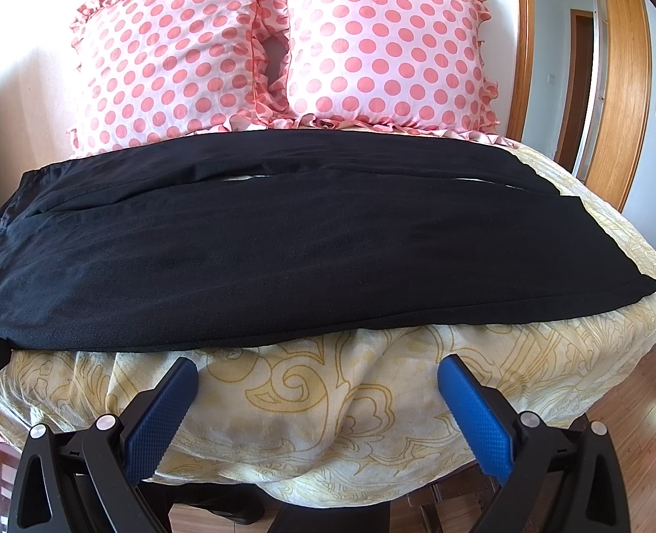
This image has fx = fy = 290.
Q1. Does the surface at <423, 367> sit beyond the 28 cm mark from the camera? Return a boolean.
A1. false

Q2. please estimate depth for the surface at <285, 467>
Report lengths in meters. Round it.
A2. The distance from the camera to the surface at <285, 467> is 0.11 m.

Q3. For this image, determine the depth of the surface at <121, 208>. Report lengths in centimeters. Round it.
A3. The range from the camera to the surface at <121, 208> is 22 cm.

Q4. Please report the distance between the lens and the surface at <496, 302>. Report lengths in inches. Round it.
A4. The distance from the camera to the surface at <496, 302> is 5 in.

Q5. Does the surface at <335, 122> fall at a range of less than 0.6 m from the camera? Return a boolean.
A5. true

